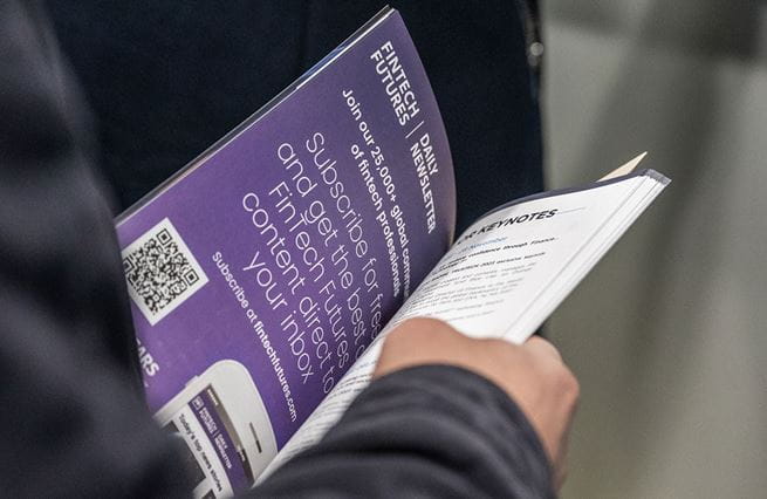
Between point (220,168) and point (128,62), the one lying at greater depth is point (128,62).
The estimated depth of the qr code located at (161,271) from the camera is 66 centimetres.
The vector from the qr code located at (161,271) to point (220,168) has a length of 6 centimetres.
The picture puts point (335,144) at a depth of 73 centimetres.
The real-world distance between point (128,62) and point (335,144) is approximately 16 centimetres.
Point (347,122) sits 73 centimetres from the camera.
